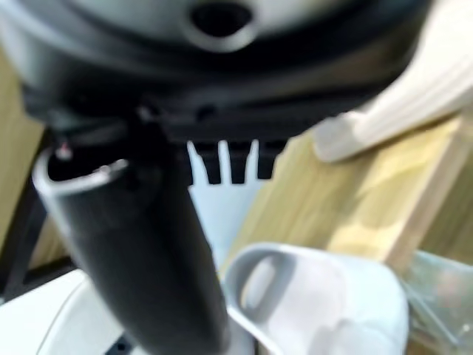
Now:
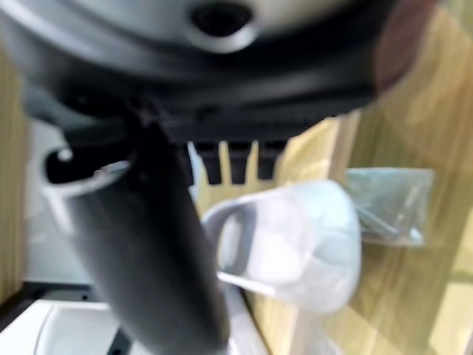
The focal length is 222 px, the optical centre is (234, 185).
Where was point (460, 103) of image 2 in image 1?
out of view
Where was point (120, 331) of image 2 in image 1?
[126, 337]
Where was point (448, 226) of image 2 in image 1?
out of view
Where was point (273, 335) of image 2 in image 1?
out of view
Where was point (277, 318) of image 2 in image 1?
out of view
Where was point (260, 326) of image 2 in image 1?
out of view
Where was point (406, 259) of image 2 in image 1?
out of view
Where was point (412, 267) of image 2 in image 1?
out of view
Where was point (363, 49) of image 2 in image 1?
on the gripper
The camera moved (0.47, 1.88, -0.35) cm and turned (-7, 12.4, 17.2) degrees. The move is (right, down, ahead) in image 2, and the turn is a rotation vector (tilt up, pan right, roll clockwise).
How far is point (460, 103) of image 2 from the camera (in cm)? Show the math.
In image 1: out of view, so can't triangulate
Depth by eye ≈ 20.8 cm
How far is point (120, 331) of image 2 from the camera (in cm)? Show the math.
In image 1: (126, 337)
Lens distortion: small
With the camera's turn undone = (126, 337) rotated by (7, -12.4, -17.2) degrees = (123, 346)
Parallax in y = 346 − 331 = 15 px
Pixels from centre = 346 − 185 = 161 px
Depth = (focal length × move down − pixels from centre × move ahead) ÷ parallax = (222 × 1.88 − 161 × (-0.35)) ÷ 15 = (417.36 − (-56.35)) ÷ 15 = 473.71 ÷ 15 = 31.6 cm
